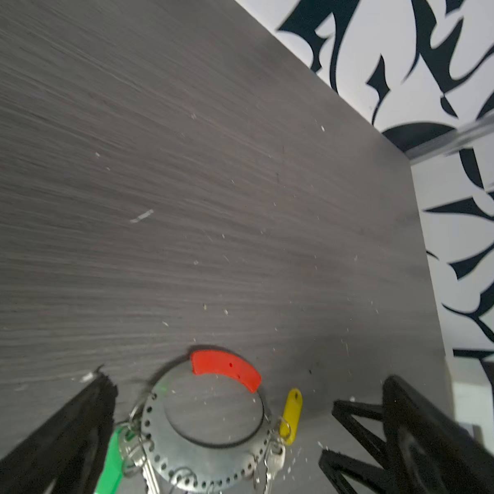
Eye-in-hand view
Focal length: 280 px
### How far ahead, along the approach direction, is the curved red plastic segment @ 220,362 from the gripper fingers?
11.1cm

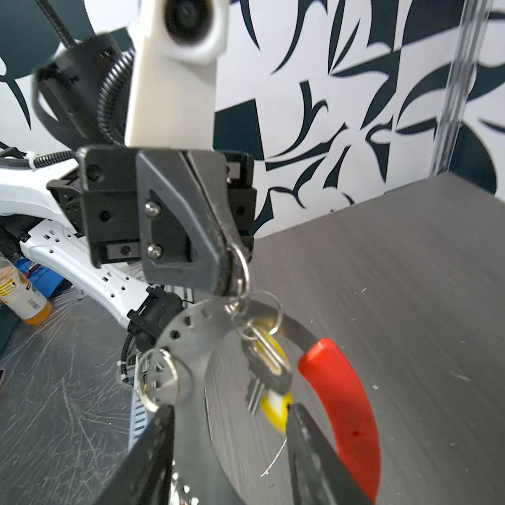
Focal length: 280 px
### How far ahead, along the approach direction, is the red curved segment @ 352,418 from the gripper fingers?
0.8cm

